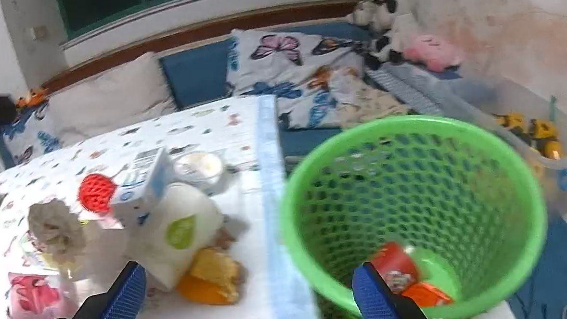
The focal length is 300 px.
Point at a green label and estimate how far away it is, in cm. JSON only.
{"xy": [179, 231], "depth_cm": 24.2}
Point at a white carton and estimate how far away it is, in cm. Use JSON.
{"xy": [146, 188], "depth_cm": 28.9}
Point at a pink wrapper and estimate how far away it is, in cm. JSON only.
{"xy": [30, 299], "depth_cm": 22.0}
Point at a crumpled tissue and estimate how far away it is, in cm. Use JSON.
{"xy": [56, 229], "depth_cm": 23.1}
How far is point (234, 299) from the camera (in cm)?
23.0
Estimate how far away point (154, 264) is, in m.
0.227
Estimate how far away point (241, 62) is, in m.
1.168
